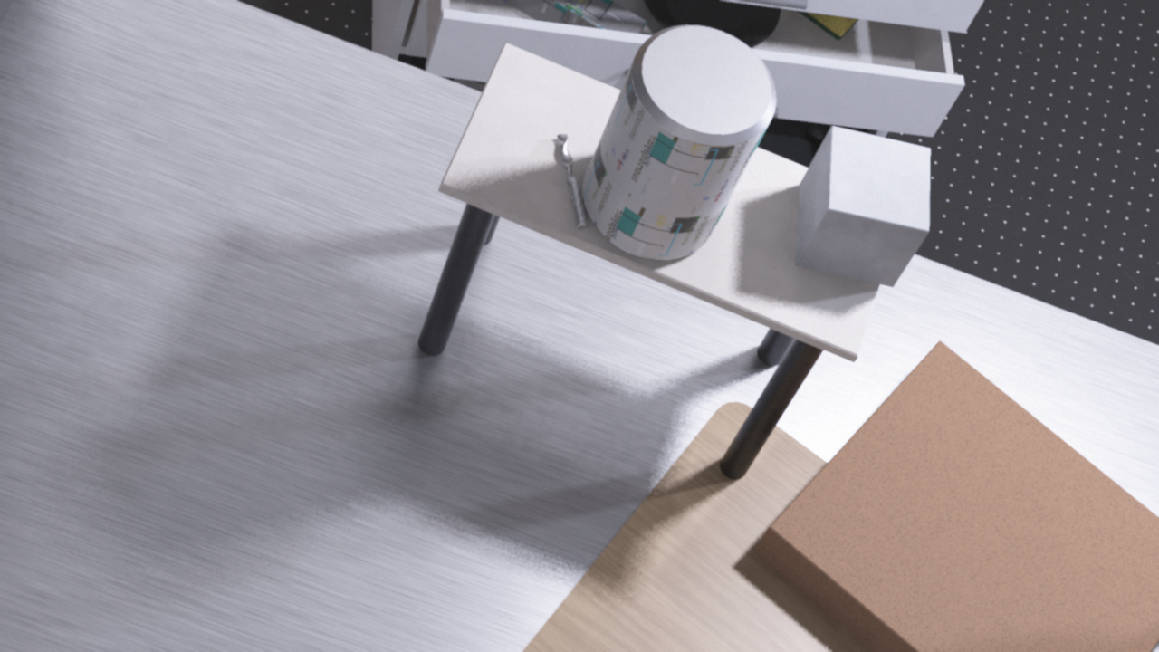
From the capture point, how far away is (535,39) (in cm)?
233.5

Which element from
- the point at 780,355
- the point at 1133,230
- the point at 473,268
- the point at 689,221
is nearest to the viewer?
the point at 689,221

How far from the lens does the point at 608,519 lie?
4.384 feet

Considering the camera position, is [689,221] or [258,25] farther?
[258,25]

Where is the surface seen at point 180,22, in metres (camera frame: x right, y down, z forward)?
(-0.243, -0.185, 1.447)

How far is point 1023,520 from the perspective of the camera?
1.366 meters

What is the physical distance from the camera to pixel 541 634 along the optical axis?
1288mm

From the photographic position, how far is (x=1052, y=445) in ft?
4.589

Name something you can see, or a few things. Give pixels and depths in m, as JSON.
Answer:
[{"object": "block", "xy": [863, 206], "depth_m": 1.219}]

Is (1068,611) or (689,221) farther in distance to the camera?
(1068,611)

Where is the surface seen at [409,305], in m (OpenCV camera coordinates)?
(-0.099, -0.012, 1.379)

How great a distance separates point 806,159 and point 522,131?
1.489 metres

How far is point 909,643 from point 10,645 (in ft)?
1.579

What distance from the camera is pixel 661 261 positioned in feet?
4.062

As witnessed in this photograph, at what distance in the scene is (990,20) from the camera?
2.926 meters

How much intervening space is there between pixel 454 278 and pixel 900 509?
0.288 metres

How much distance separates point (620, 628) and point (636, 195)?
0.255 m

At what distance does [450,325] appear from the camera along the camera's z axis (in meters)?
1.339
